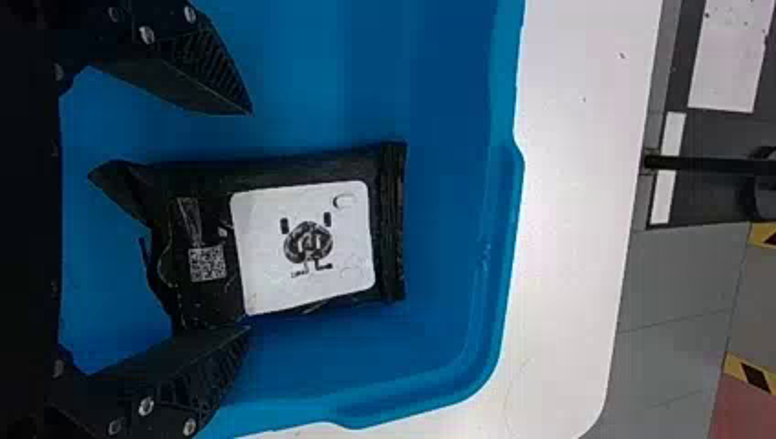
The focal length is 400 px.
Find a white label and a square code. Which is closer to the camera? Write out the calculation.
White label: at (306, 247), depth ≈ 18.5 cm
Square code: at (207, 264), depth ≈ 16.4 cm
Depths: 16.4 < 18.5
Closer: square code
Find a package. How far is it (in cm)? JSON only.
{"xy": [220, 229], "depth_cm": 16.7}
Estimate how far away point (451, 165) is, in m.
0.194
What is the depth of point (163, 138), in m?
0.182
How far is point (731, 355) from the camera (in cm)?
180.7
